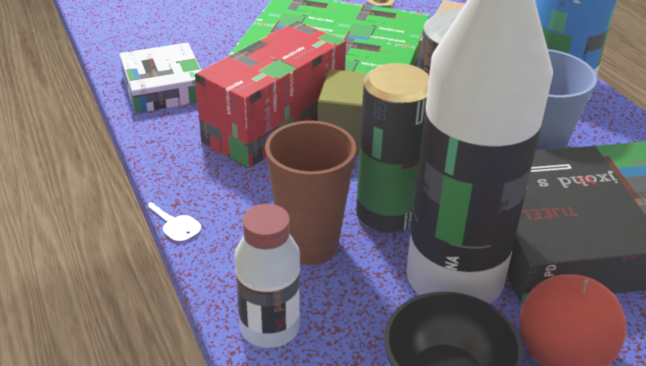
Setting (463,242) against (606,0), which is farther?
(606,0)

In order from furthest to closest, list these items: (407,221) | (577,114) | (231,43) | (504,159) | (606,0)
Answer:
(231,43)
(606,0)
(577,114)
(407,221)
(504,159)

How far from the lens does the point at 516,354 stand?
50.9 cm

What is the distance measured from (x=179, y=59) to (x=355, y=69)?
0.183 m

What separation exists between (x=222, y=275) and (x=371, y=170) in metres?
0.141

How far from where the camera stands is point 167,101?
2.563 feet

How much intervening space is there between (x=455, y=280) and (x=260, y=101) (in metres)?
0.238

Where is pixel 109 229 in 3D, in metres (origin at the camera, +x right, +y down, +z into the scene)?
(-0.559, 0.121, 2.048)

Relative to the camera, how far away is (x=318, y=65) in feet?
2.385

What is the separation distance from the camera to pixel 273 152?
1.918 feet

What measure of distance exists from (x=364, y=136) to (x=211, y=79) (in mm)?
165

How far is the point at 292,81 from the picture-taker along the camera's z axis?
705 mm

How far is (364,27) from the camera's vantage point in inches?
34.89

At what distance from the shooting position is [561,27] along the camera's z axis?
75.0 centimetres

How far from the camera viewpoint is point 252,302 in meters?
0.524

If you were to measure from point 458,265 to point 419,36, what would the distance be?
39.0cm

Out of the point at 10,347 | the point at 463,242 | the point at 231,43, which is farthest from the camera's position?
the point at 10,347

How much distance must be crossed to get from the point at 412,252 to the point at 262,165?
0.191 meters

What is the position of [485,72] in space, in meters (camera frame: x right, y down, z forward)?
(0.096, -0.065, 0.463)

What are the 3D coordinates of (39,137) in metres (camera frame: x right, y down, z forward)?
(-0.857, -0.137, 2.364)

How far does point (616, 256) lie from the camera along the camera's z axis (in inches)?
22.46

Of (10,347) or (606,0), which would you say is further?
(10,347)

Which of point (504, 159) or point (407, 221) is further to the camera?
point (407, 221)
